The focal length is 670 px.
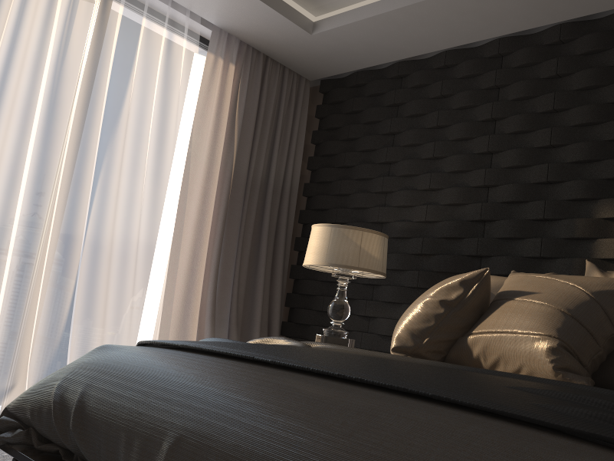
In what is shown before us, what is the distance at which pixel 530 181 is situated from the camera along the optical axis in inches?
137

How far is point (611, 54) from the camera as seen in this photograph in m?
3.26

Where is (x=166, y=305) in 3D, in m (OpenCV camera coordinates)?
(-0.84, 0.45, 4.23)

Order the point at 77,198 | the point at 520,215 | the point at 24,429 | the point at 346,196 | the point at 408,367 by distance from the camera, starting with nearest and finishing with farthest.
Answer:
1. the point at 408,367
2. the point at 24,429
3. the point at 520,215
4. the point at 77,198
5. the point at 346,196

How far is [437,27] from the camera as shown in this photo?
152 inches

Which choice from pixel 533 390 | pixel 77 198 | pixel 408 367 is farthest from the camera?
pixel 77 198

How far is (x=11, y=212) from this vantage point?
349 cm

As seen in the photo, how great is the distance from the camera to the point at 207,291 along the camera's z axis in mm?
4343

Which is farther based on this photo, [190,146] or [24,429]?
[190,146]

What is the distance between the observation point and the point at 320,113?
4.97m

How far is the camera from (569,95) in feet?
11.1

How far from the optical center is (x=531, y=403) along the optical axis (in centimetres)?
131

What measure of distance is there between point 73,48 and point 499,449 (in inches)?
130

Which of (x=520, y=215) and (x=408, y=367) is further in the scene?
(x=520, y=215)

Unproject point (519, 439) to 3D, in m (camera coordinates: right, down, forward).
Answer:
(0.36, 0.35, 1.12)

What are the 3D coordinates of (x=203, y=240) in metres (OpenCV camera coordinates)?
(-0.64, 0.06, 4.34)

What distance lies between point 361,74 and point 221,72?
962mm

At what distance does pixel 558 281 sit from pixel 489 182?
1.46 meters

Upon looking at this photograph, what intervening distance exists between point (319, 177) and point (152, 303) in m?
1.43

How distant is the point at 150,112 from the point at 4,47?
2.75 feet

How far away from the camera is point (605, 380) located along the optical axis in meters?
2.24

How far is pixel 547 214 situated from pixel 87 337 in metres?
2.56

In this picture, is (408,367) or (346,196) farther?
(346,196)
